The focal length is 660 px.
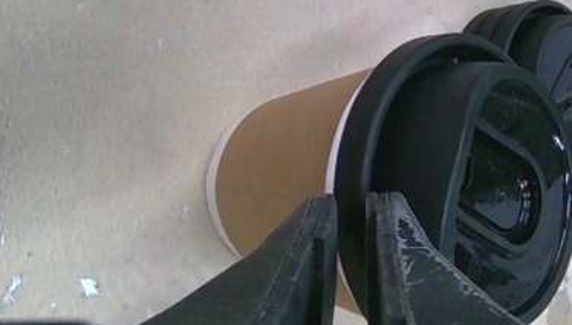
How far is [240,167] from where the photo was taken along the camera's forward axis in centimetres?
21.6

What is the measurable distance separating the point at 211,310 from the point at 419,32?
238 millimetres

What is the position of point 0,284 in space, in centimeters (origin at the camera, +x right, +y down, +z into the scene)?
(-8.1, 3.4, 20.7)

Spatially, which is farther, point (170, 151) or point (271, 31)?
point (271, 31)

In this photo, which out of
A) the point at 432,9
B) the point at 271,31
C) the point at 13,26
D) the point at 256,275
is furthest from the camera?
the point at 432,9

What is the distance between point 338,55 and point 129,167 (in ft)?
0.320

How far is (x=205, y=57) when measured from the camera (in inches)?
9.45

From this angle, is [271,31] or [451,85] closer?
[451,85]

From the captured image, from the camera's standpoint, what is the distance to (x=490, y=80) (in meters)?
0.157

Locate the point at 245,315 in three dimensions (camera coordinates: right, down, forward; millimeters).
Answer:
(-5, 18, 84)

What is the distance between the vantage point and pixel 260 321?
8.1cm

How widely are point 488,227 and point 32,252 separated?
0.441 feet

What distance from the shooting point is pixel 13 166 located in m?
0.207

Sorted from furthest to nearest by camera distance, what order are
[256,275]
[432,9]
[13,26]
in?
1. [432,9]
2. [13,26]
3. [256,275]

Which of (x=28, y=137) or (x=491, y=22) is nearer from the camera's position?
(x=28, y=137)

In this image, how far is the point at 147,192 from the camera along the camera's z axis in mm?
230

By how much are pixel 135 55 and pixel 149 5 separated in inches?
0.71

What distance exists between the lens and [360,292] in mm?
148

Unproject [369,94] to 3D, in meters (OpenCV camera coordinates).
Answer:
(0.020, -0.016, 0.157)

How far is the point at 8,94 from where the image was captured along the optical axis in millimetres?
206

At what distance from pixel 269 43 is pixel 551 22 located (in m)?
0.137

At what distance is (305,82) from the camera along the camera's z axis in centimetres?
26.4

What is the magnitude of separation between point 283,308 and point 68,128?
0.488 ft
